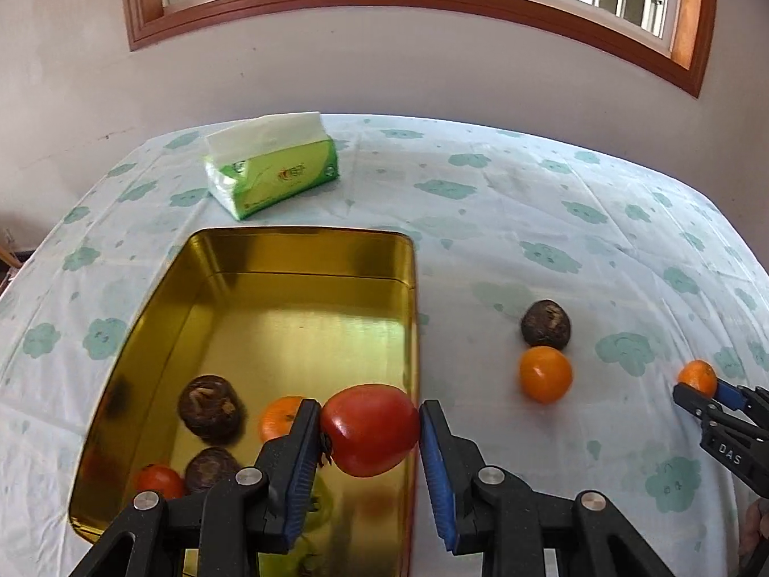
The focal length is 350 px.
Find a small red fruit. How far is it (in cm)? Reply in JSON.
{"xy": [160, 480], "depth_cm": 15.2}
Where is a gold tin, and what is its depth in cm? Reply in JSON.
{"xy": [282, 298], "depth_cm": 27.0}
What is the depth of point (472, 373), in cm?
23.2
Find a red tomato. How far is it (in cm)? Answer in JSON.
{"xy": [372, 429], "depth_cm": 10.4}
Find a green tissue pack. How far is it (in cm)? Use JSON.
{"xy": [274, 164], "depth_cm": 32.7}
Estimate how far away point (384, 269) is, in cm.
27.2
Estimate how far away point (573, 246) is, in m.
0.325
